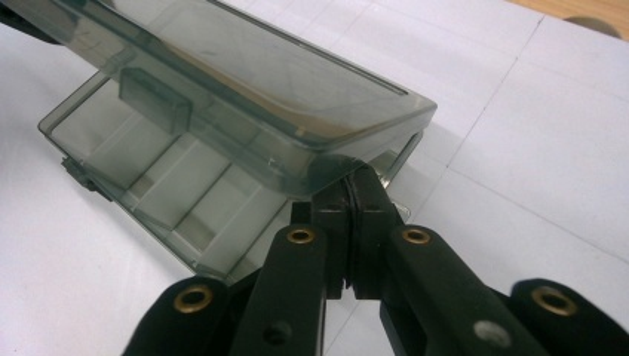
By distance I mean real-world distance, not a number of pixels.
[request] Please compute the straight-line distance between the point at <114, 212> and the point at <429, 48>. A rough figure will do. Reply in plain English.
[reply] roughly 10 in
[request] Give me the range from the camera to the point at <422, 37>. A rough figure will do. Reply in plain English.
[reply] Close to 10 in.
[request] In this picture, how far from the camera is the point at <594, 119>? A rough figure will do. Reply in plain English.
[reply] Close to 8 in.
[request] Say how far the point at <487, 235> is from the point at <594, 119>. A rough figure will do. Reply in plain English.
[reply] ~4 in
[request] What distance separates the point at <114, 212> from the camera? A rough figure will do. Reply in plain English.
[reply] Roughly 8 in from the viewpoint.
